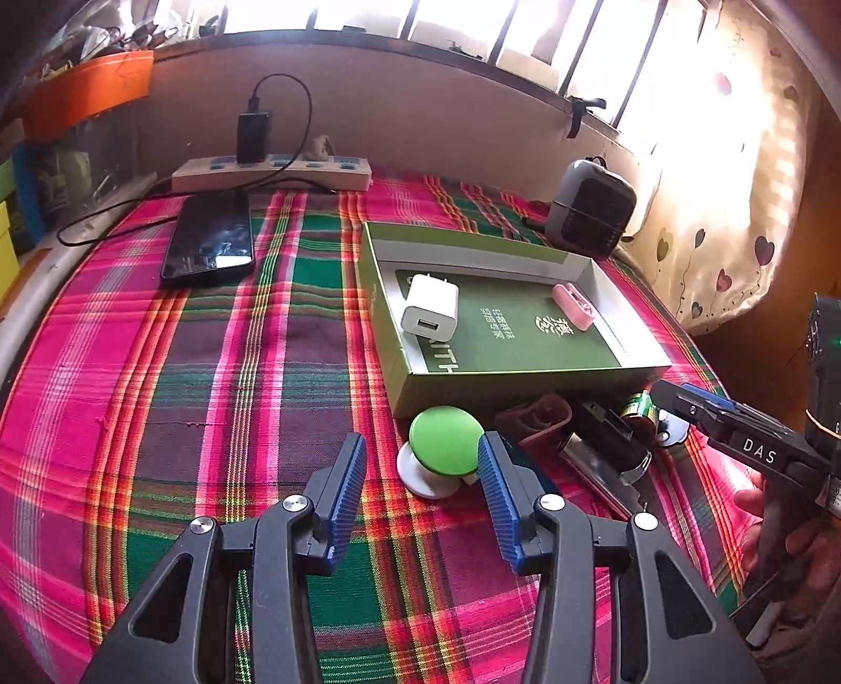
Q: If x runs from the photo's left edge rightward, is the green disc's x minus the small red-capped bottle located at [638, 415]'s x negative?
[a] yes [b] no
A: a
Q: If a cloth were dragged sideways across the view toward the right, which would be the final one it met, the white charger or the small red-capped bottle located at [638, 415]?
[a] the small red-capped bottle [b] the white charger
A: a
Q: Trimming the picture strip by strip from its bottom, does the brown clip located at [536, 420] survive longer than the white charger?
[a] no [b] yes
A: a
Q: Sweeping your eyes left to right across the picture, which one do you see second, the power strip or the green disc?
[a] the power strip [b] the green disc
A: b
Q: Of the brown clip located at [536, 420] and the power strip, is the brown clip located at [536, 420] the one that isn't nearer the camera?
[a] yes [b] no
A: b
Q: Which arrow key, left or right, moves a cursor on this image from the brown clip located at [536, 420] toward the black phone?
[a] left [b] right
A: a
